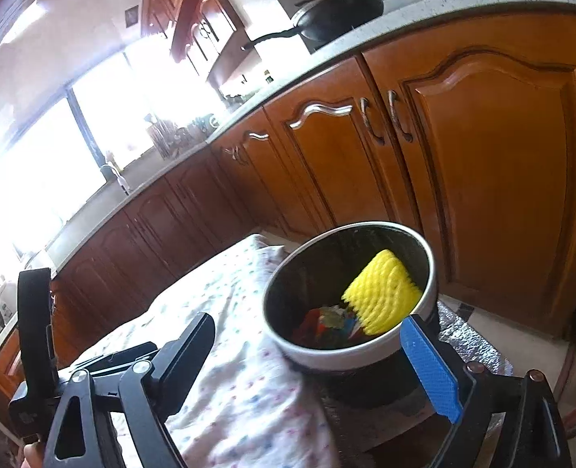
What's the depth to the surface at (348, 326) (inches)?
11.4 in
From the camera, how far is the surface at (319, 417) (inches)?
7.4 in
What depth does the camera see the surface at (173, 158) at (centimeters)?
180.4 cm
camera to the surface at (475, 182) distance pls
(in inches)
14.5 in
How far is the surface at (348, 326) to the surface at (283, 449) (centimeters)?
17.3 cm
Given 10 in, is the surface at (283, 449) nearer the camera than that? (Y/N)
Y
